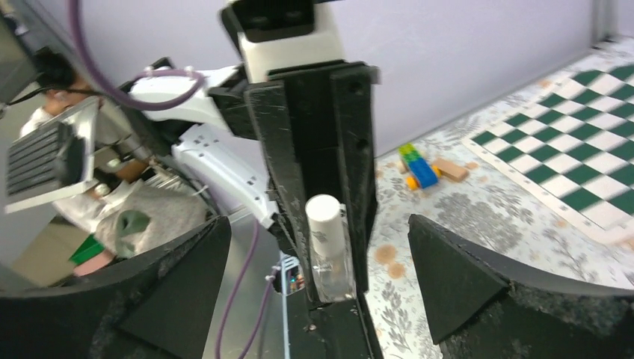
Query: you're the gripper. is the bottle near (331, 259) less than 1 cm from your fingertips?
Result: Nope
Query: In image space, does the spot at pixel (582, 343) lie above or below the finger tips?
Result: Below
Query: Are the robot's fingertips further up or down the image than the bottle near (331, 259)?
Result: Up
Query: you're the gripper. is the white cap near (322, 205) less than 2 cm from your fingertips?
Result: Yep
